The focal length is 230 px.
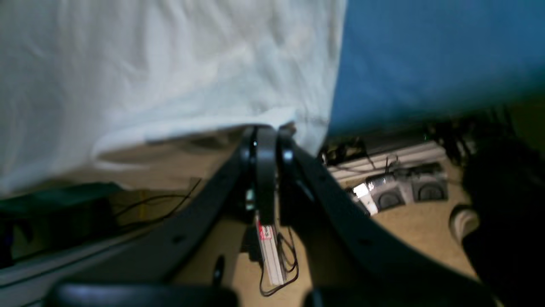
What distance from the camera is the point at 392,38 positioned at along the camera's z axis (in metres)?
0.161

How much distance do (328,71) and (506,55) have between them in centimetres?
10.9

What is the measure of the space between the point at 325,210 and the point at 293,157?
3.3 centimetres

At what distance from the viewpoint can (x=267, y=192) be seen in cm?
9.5

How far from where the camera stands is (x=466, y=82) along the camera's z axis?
0.496ft

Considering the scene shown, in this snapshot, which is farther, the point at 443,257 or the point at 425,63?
the point at 443,257

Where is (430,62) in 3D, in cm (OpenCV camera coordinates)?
(10.6, -6.1, 15.6)

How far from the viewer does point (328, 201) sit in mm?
69

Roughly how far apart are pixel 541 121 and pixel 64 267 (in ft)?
3.635

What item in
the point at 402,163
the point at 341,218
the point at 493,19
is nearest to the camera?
the point at 341,218

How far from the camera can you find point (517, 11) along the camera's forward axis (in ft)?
0.460

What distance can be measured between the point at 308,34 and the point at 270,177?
4.93 inches

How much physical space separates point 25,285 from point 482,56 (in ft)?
1.550

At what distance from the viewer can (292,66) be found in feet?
0.531

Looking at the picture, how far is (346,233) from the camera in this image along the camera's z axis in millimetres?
57

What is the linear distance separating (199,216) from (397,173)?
0.845 metres

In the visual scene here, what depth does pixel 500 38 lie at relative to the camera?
143mm

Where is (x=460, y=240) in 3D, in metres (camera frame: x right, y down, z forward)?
(0.596, 0.276, 0.736)

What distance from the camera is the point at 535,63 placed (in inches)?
5.47

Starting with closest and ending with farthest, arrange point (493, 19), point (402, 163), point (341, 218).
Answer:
point (341, 218) < point (493, 19) < point (402, 163)

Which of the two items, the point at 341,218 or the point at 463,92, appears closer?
the point at 341,218

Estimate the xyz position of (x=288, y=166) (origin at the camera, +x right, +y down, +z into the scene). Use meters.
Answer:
(0.006, 0.005, 0.093)

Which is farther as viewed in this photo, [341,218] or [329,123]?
[329,123]
